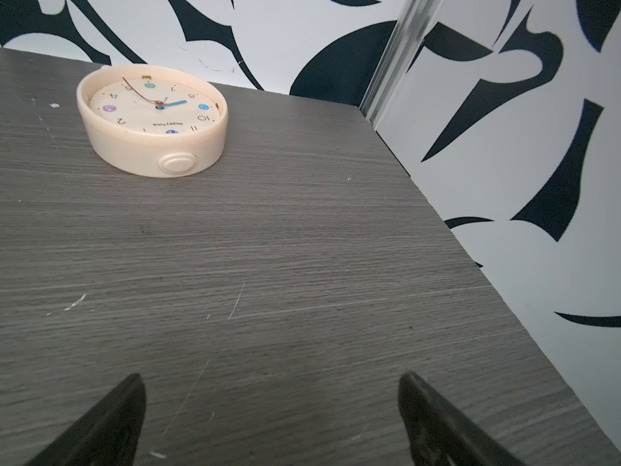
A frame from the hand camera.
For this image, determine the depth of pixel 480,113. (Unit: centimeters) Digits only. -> 34.6
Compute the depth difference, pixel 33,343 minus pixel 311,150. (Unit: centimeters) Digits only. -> -21.2
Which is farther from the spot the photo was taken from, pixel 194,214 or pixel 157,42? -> pixel 157,42
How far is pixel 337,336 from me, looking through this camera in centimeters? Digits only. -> 18.1
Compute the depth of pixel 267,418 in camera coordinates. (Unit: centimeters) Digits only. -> 13.6
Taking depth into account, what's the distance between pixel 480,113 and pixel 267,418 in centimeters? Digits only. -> 38.5
